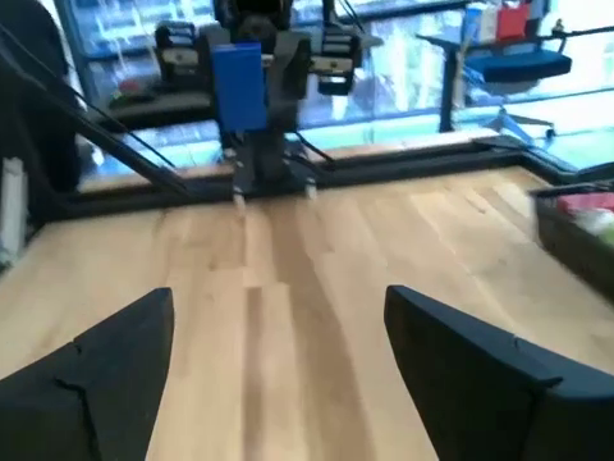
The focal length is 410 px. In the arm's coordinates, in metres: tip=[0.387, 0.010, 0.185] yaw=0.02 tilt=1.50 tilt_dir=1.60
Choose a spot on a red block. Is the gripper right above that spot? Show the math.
Red block: pixel (608, 200)
Spot straight below the gripper: below the picture
Gap right in the picture ≈ 0.309 m
Gap up in the picture ≈ 0.265 m
Picture right, in the arm's axes = (cos(yaw), sin(yaw)) = (cos(0.02), sin(0.02)) = (1.000, 0.020)
Picture up, in the arm's axes = (-sin(yaw), cos(yaw)) = (-0.020, 1.000)
Move = gap right × picture right + gap up × picture up = 0.309 × (1.000, 0.020) + 0.265 × (-0.020, 1.000) = (0.304, 0.271) m
New position = tip + move = (0.387, 0.010) + (0.304, 0.271) = (0.691, 0.281) m
Length of the move = √(0.304² + 0.271²) = 0.407 m
Lined up (within 0.02 m)? 0.407 ≥ 0.02, so no
